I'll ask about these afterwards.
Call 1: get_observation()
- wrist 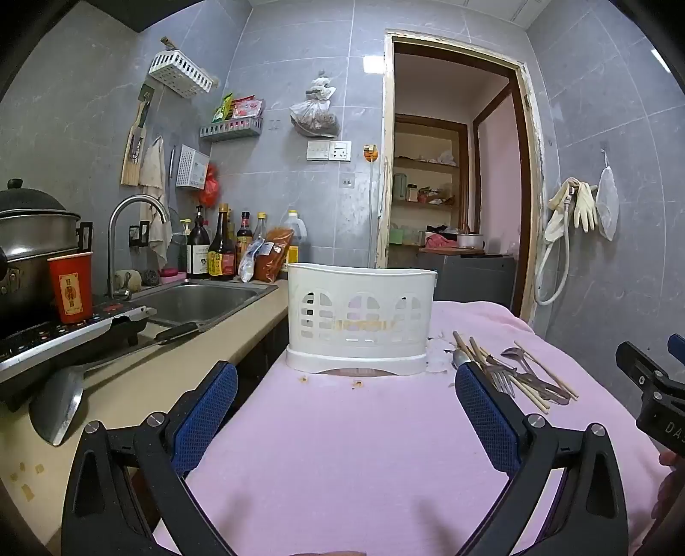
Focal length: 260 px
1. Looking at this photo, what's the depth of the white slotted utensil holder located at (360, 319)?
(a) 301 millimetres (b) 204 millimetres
(a)
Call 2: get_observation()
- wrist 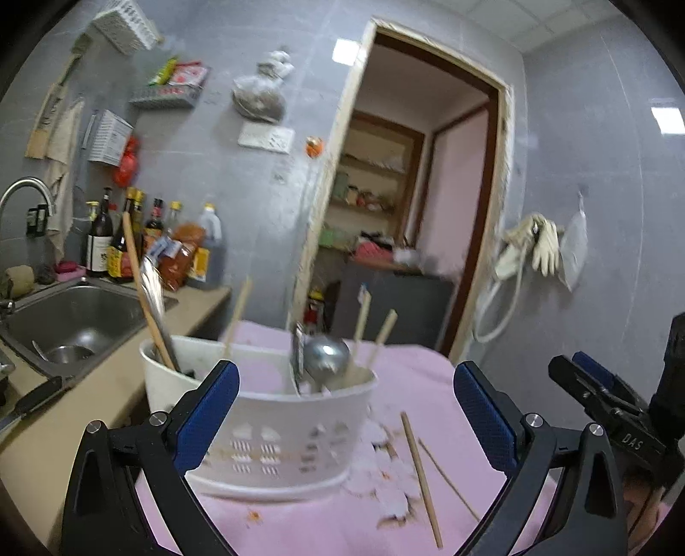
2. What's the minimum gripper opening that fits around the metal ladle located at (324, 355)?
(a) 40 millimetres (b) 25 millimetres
(a)
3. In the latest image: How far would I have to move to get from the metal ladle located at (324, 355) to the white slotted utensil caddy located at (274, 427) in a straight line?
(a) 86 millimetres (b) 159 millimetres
(a)
